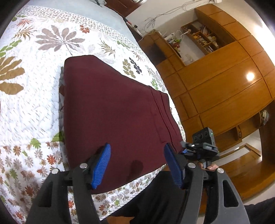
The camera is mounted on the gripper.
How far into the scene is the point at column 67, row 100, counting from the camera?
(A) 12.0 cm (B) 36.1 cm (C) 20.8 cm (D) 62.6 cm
(A)

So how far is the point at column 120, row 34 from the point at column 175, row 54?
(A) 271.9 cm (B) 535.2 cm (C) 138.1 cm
(C)

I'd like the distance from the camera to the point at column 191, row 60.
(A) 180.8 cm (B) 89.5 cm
(A)

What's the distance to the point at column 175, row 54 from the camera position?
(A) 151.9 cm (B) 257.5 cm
(A)

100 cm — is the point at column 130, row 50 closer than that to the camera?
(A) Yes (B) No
(A)

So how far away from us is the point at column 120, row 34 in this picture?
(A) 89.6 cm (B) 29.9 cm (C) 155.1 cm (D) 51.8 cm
(D)

